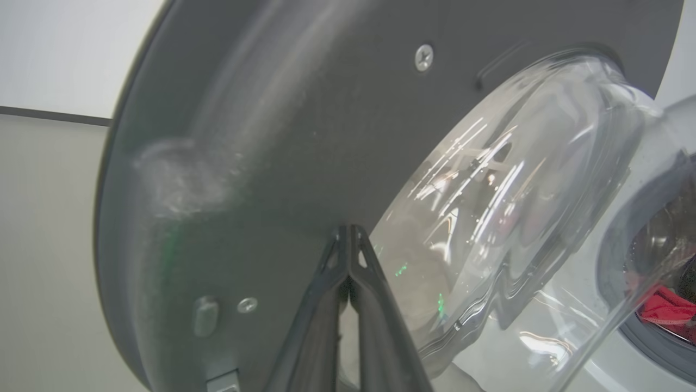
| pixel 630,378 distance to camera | 387 mm. |
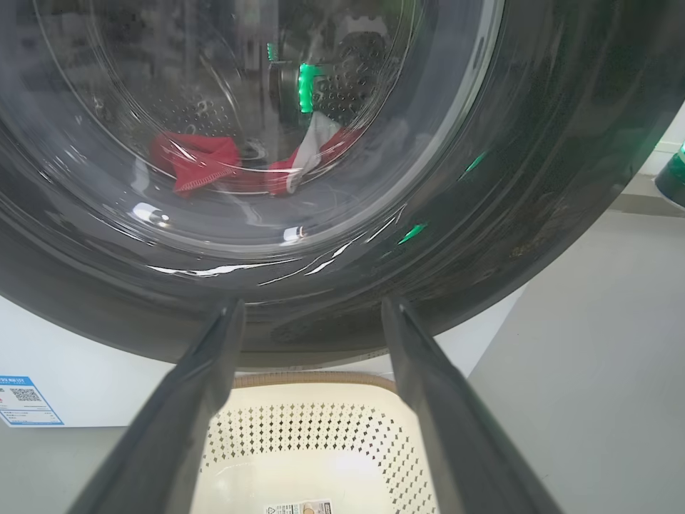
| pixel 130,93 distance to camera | 298 mm. |
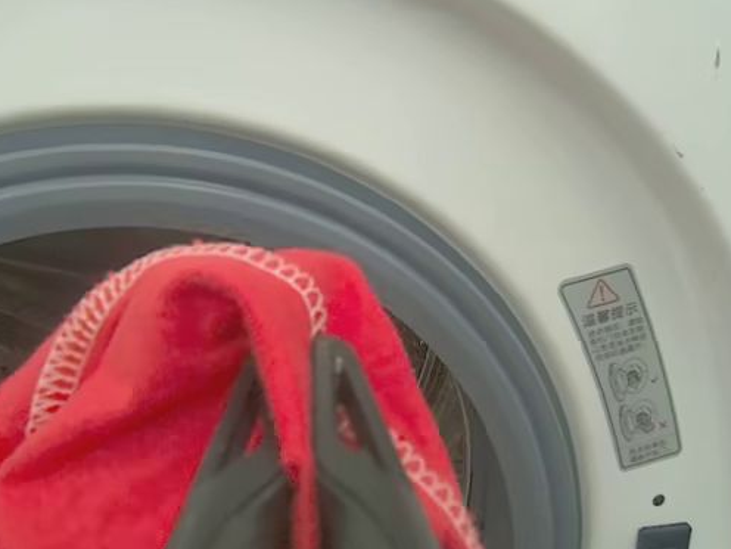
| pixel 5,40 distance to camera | 199 mm. |
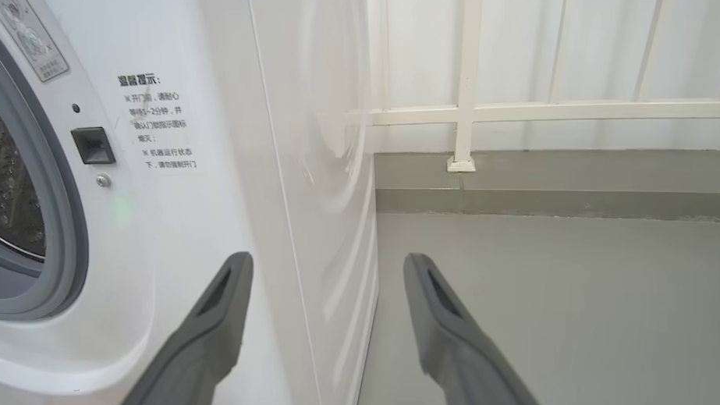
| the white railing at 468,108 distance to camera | 1139 mm. |
